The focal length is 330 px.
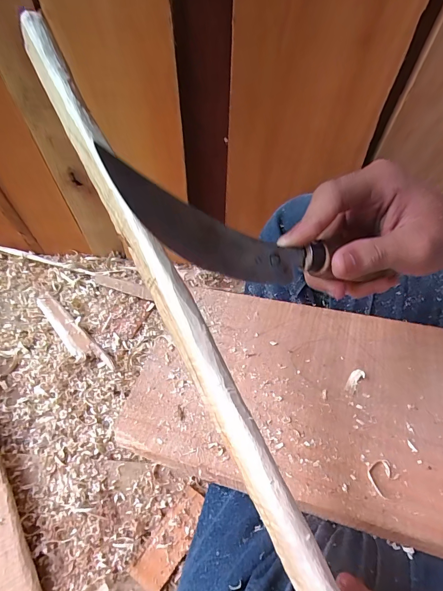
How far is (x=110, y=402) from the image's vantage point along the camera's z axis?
18.91 inches

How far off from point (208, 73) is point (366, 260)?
1.102ft

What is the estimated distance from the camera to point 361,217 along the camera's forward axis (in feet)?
0.699

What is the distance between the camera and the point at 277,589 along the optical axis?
19.2 centimetres

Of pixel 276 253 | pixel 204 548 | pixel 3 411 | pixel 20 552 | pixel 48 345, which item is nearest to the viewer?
pixel 276 253

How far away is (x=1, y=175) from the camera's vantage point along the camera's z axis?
18.82 inches

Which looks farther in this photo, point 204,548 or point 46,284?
point 46,284

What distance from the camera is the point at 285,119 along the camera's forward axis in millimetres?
396

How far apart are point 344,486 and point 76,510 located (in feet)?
1.135

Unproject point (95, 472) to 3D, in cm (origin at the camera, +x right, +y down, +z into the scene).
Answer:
(-16.8, 24.1, 42.5)

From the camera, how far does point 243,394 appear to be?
0.971ft

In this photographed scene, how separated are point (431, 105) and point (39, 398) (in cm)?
61.1

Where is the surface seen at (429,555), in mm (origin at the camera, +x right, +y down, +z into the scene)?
(153, 193, 217)

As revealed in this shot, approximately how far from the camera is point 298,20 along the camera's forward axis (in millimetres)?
329

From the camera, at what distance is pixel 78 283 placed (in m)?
0.579

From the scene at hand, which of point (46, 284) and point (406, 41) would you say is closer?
point (406, 41)

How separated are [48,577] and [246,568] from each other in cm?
31.6

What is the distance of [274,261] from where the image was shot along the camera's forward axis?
177 millimetres

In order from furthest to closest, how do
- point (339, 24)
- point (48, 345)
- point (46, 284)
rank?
1. point (46, 284)
2. point (48, 345)
3. point (339, 24)

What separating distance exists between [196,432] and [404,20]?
39.8 cm

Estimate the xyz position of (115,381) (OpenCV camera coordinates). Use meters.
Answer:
(-0.160, 0.135, 0.496)

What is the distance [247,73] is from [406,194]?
251mm
